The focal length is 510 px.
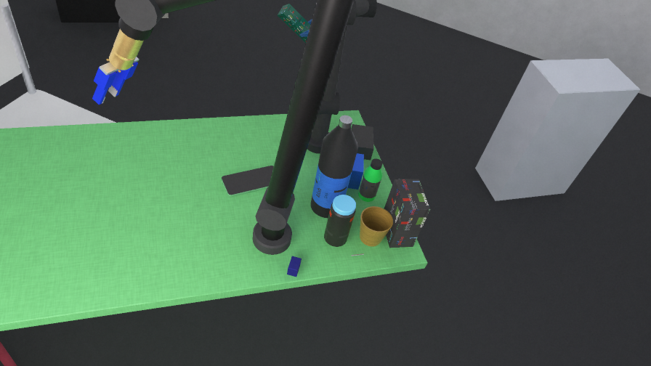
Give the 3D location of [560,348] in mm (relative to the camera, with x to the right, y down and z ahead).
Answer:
(951, 672, 2067)

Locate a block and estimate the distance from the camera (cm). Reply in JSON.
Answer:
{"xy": [293, 266], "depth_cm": 122.3}

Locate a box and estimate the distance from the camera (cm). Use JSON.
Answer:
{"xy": [364, 139], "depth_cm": 154.6}

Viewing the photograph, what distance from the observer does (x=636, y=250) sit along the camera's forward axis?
8.201ft

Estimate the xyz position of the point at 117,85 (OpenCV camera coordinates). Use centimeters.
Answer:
(-43.5, -20.4, 106.7)

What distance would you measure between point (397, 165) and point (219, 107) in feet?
3.31

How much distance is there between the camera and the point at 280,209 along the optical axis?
1.17m

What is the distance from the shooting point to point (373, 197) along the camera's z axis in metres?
1.44

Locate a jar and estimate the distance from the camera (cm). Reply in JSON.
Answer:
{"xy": [340, 220], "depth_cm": 123.4}

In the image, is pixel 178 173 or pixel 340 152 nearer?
pixel 340 152

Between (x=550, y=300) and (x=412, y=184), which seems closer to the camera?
(x=412, y=184)

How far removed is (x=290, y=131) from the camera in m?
1.00

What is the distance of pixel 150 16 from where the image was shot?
866 millimetres

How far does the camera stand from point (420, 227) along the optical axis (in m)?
1.29

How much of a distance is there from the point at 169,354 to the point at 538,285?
1.57 meters

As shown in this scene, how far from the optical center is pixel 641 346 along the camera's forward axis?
2.13m

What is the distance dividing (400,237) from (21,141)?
106.4 cm

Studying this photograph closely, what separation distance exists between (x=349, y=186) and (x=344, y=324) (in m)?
0.77

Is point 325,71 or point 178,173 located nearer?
point 325,71

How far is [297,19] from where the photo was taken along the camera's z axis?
173.3 cm
